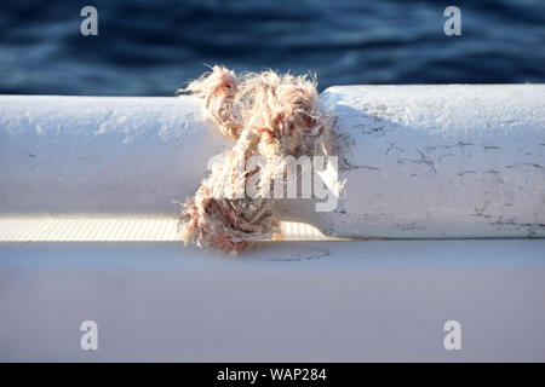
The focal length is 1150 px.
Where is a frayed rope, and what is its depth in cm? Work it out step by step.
Pixel: (252, 133)
Opposite edges: (213, 247), (281, 75)
Apparent span = √((281 − 213)² + (247 − 75)²) = 185 px
True span ≈ 9.0 cm
Depth = focal length × true span ÷ apparent span = 1150 × 9.0 ÷ 185 = 55.9 cm
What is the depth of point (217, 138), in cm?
57.5
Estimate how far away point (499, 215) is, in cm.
57.1
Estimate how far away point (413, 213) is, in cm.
56.9
